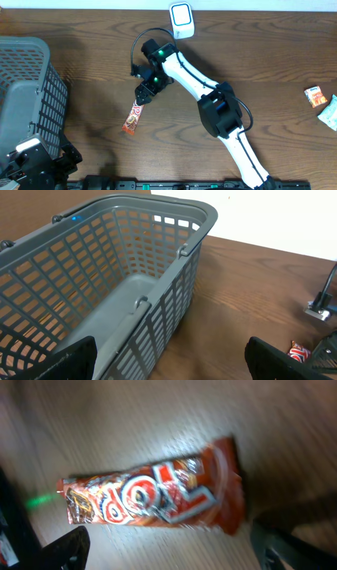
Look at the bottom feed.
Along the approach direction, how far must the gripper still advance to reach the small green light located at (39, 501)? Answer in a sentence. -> To be level with the small green light located at (39, 501), the gripper must still advance 12.5 centimeters.
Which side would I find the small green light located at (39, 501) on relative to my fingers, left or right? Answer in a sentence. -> Horizontally, the small green light located at (39, 501) is offset from the gripper to the left.
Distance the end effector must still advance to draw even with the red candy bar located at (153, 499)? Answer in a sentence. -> Counting only the direction the gripper points, the red candy bar located at (153, 499) is ahead of the jaw tips by 1.6 centimeters.
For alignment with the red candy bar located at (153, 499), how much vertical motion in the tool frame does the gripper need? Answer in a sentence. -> In the eye-in-hand camera, the up/down gap between the gripper's aim and the red candy bar located at (153, 499) is 1.5 centimeters up.
